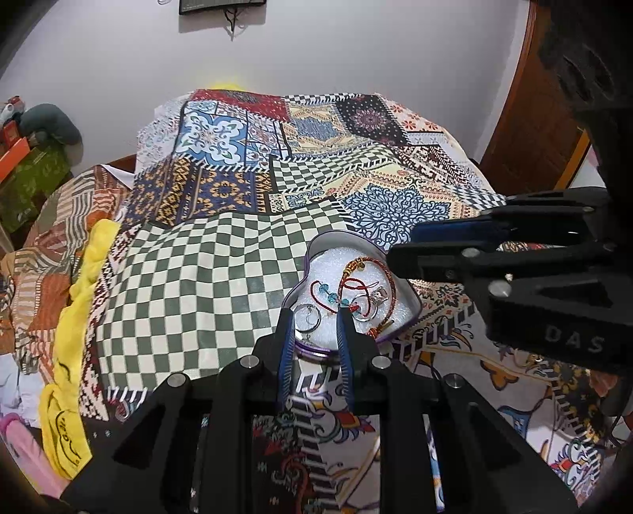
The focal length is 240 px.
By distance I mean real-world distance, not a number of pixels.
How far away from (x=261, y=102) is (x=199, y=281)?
20.96 inches

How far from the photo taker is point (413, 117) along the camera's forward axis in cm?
56.1

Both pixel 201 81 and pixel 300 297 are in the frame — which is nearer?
pixel 300 297

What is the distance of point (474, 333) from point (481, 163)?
2222mm

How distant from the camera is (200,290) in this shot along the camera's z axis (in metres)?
0.179

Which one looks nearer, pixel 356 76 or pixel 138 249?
pixel 138 249

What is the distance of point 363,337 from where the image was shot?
9.6cm

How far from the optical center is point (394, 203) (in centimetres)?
27.0

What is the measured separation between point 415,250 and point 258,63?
1.267m

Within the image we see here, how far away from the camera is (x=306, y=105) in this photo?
585mm

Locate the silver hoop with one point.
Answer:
(309,317)

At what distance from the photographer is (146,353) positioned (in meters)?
0.143

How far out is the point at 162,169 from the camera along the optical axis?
0.306 meters

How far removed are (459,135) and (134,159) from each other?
210.5 cm

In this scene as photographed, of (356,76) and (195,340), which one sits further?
(356,76)

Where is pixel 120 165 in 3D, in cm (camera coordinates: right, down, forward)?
(-60.9, -27.5, 53.1)

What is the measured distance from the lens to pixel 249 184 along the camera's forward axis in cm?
33.0

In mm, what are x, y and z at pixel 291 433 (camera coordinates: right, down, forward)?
(-17, 116, 127)
